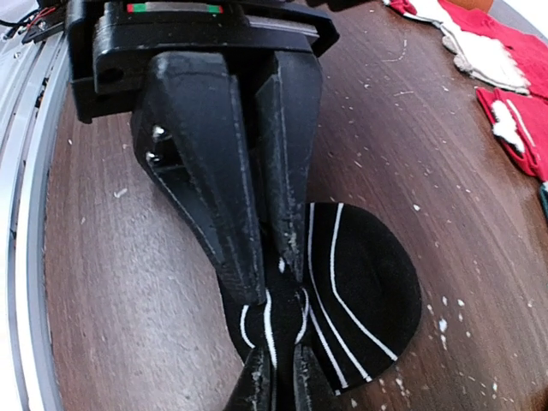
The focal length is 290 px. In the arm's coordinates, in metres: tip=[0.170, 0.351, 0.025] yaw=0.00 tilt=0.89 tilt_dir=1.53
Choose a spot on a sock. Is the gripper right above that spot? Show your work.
Sock: at (518, 117)
Going straight down, the gripper lands at: (282, 359)
Gap right in the picture ≈ 0.180 m
Gap up in the picture ≈ 0.133 m
Picture right, in the arm's axes = (cos(yaw), sin(yaw)) = (cos(0.00), sin(0.00)) = (1.000, 0.000)
Picture up, in the arm's axes = (-sin(yaw), cos(yaw)) = (0.000, 1.000)
Move = gap right × picture right + gap up × picture up = 0.180 × (1.000, 0.000) + 0.133 × (0.000, 1.000) = (0.180, 0.133) m
Goal = tip + move = (0.170, 0.351) + (0.180, 0.133) = (0.350, 0.484) m
Distance to move = √(0.180² + 0.133²) = 0.224 m
Lined up (within 0.02 m)? 0.224 ≥ 0.02, so no
